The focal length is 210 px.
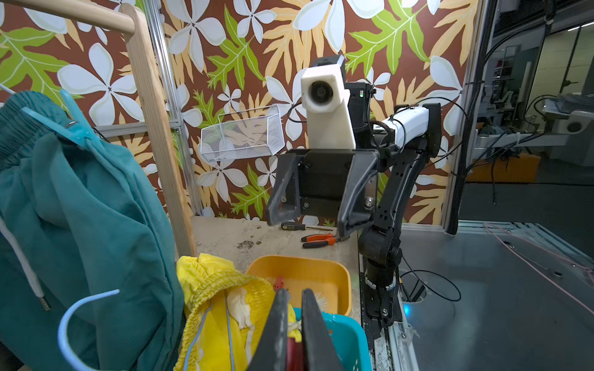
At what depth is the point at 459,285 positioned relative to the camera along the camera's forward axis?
503mm

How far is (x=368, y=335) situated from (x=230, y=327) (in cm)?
27.7

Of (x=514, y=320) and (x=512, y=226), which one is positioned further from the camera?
(x=512, y=226)

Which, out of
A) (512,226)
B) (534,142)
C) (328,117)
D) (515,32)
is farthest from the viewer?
(512,226)

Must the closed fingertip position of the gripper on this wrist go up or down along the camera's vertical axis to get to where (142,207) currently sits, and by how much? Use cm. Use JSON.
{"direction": "up", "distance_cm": 2.9}

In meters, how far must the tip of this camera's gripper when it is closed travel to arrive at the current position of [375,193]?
0.141

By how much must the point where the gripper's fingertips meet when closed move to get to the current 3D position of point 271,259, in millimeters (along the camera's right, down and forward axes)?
(-63, 138, 452)

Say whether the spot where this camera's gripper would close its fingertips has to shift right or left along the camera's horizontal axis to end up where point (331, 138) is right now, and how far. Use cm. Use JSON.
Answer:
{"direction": "right", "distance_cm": 3.8}

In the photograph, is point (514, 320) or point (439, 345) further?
point (514, 320)

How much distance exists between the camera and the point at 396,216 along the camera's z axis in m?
0.453

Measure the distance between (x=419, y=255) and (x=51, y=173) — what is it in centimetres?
74.7

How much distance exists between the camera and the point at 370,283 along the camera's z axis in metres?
0.500

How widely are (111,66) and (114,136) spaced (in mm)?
200

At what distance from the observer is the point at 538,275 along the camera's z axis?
0.515m

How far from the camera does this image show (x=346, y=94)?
194mm

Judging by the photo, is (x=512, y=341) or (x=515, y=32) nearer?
(x=512, y=341)

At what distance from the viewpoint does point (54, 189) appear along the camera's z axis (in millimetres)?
191

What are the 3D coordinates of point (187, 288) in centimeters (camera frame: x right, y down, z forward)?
(-15.4, 14.0, 29.5)

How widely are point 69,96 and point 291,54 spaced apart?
2.073 ft

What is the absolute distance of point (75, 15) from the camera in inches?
11.56

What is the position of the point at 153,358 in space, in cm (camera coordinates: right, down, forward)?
(-18.7, 21.7, 27.5)

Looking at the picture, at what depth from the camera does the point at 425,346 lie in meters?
0.387

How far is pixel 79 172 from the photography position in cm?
19.4

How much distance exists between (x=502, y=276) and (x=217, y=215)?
101.8 centimetres

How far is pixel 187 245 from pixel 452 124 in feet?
2.647

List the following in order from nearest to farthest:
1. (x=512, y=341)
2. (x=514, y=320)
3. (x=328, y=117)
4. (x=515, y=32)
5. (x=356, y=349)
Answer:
(x=328, y=117) → (x=356, y=349) → (x=512, y=341) → (x=514, y=320) → (x=515, y=32)

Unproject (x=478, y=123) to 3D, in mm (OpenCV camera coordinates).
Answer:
(527, -163, 601)
